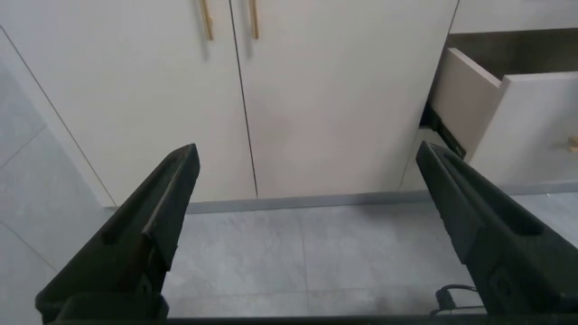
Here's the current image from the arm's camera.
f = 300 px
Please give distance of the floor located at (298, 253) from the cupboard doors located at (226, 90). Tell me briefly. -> Roughly 49.0 cm in a straight line.
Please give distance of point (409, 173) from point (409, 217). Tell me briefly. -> Roughly 18.0 cm in a straight line.
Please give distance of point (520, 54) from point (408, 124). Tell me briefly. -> Roughly 32.3 cm in a straight line.
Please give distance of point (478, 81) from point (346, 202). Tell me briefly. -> Roughly 53.6 cm in a straight line.
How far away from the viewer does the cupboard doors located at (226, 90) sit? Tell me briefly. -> Looks like 61.6 cm.
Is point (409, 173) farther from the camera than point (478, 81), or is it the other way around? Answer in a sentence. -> Point (409, 173) sits farther back.
